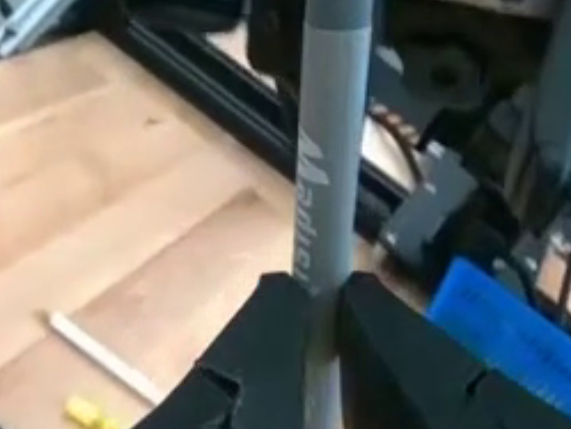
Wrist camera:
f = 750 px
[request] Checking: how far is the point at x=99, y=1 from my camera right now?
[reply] Approximately 24.0 inches
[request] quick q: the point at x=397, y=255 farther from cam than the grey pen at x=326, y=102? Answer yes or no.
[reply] Yes
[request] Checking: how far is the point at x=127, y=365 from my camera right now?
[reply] Approximately 15.7 inches
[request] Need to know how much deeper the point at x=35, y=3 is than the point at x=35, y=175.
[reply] Approximately 3.3 inches
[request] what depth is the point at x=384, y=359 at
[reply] Approximately 3.2 inches
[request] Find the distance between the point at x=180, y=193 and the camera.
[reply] Approximately 20.7 inches
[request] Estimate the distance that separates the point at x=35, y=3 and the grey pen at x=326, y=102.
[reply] Approximately 20.7 inches
